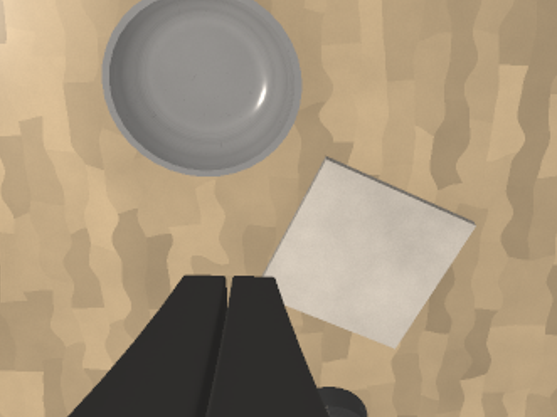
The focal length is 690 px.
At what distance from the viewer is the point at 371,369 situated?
14.56 inches

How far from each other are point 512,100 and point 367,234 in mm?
90

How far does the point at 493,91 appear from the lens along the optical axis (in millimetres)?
300

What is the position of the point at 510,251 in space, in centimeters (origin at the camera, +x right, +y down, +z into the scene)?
(11.3, 2.1, 33.6)

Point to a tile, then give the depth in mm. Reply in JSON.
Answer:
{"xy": [364, 253], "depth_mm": 333}

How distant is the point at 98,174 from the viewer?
322 mm

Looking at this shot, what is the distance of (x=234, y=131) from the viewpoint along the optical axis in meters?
0.30

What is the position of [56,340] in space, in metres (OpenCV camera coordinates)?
(-0.114, 0.068, 0.365)

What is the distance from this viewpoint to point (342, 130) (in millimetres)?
310

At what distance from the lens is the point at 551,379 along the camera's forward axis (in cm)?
37.1

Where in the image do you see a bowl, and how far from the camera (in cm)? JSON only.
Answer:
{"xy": [201, 79], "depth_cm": 29.7}

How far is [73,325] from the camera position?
36.1 centimetres

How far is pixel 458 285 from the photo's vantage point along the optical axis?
13.60 inches
